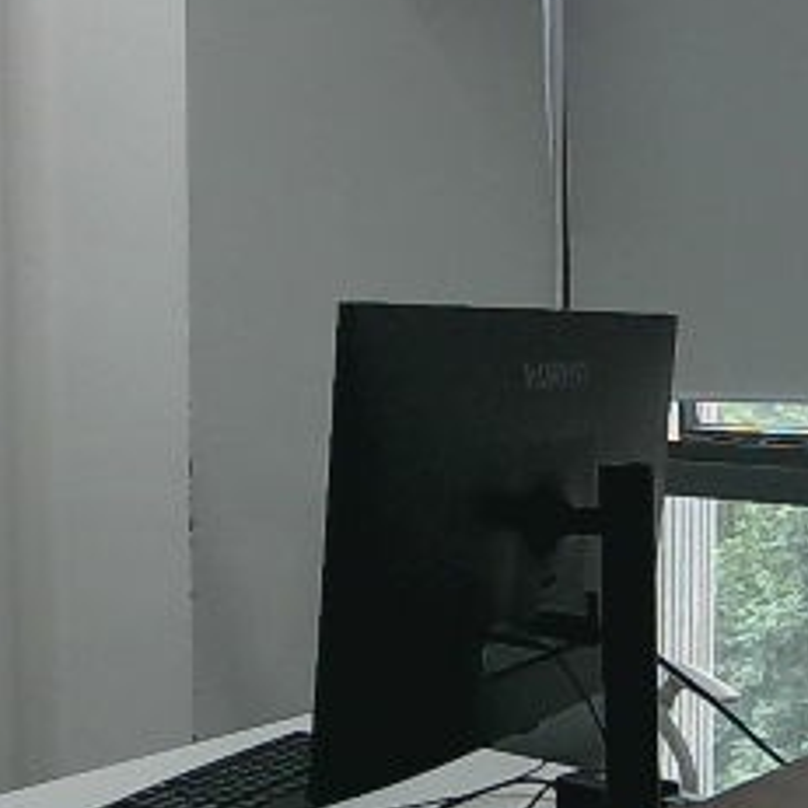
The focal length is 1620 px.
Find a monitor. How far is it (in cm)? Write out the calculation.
Pixel: (494, 431)
Opposite edges: (485, 744), (505, 311)
Size in pixels = √((505 − 485)² + (744 − 311)²) = 433 px
True size ≈ 31.9 cm
Distance = focal length × true size ÷ size in pixels = 1620 × 31.9 ÷ 433 = 119.3 cm
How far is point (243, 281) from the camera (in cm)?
245.0
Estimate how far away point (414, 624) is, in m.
1.09
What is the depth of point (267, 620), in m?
2.52
